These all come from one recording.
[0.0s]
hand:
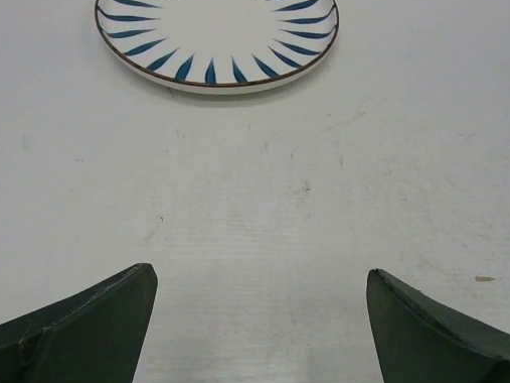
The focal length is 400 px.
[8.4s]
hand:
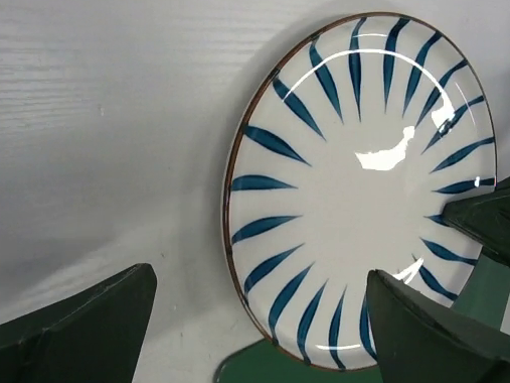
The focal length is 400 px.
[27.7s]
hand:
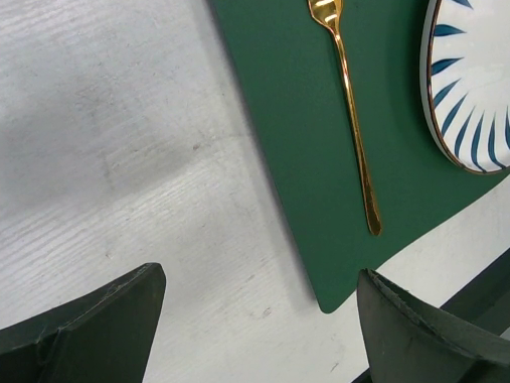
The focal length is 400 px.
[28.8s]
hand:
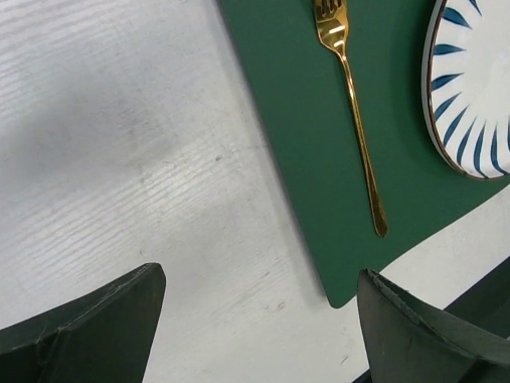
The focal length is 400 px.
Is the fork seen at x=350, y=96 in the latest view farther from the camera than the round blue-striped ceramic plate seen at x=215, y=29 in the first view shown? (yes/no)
No.
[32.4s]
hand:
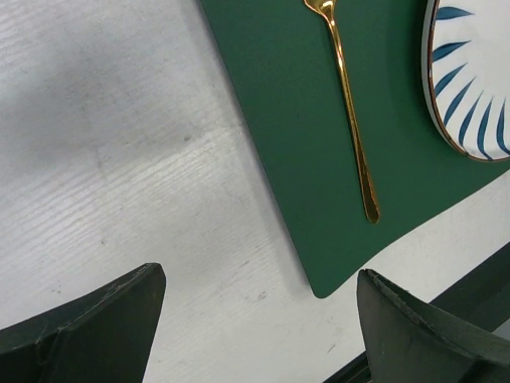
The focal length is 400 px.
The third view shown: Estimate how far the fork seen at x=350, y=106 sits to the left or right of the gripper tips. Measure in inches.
Right 2.0 inches.
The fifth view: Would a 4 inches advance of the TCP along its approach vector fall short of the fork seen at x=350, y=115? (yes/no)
Yes.
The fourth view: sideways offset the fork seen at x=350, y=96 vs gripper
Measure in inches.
Right 2.2 inches.
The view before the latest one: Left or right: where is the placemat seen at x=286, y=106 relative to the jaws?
Right.
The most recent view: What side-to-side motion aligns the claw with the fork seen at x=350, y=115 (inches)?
Right 2.1 inches.
